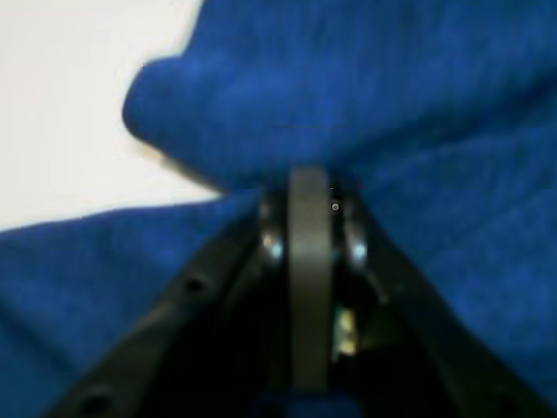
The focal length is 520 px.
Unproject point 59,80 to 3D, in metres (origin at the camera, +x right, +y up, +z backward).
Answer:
(-0.066, 0.039, -0.162)

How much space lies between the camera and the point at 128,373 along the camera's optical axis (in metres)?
0.067

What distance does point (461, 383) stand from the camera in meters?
0.063

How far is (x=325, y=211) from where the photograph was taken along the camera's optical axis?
10.3 cm

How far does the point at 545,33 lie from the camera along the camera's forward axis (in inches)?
5.01

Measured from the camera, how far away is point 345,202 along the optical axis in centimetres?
10.6

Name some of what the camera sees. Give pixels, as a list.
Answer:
- t-shirt [543,123]

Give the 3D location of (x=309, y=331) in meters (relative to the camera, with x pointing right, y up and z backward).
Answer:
(0.006, -0.024, -0.099)

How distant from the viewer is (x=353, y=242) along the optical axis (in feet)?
0.312

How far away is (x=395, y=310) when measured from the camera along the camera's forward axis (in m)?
0.078

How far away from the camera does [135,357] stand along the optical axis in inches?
2.75
